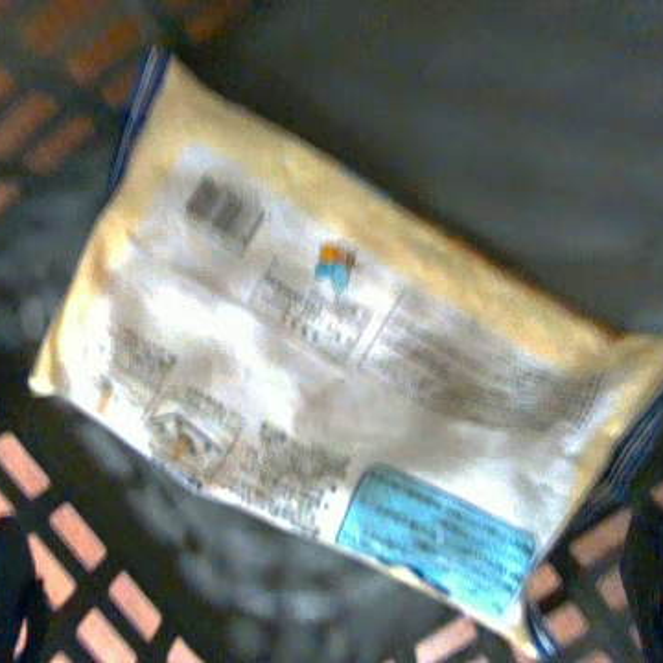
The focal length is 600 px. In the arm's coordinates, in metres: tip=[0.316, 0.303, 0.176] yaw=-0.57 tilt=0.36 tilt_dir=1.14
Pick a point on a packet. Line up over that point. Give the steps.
Packet: at (369, 393)
Spot straight below the gripper: (346, 396)
Offset right in the image ~ 0.008 m
Offset up in the image ~ 0.002 m
Image right, in the arm's axes = (cos(yaw), sin(yaw)) = (cos(-0.57), sin(-0.57)) = (0.842, -0.540)
Image up, in the arm's axes = (-sin(yaw), cos(yaw)) = (0.540, 0.842)
Move = offset right * image right + offset up * image up = 0.008 * (0.842, -0.540) + 0.002 * (0.540, 0.842) = (0.008, -0.003) m
Goal = tip + move = (0.316, 0.303) + (0.008, -0.003) = (0.324, 0.300) m
Distance to move = sqrt(0.008**2 + (-0.003)**2) = 0.009 m
Already lined up (within 0.02 m)? 0.009 < 0.02, so yes
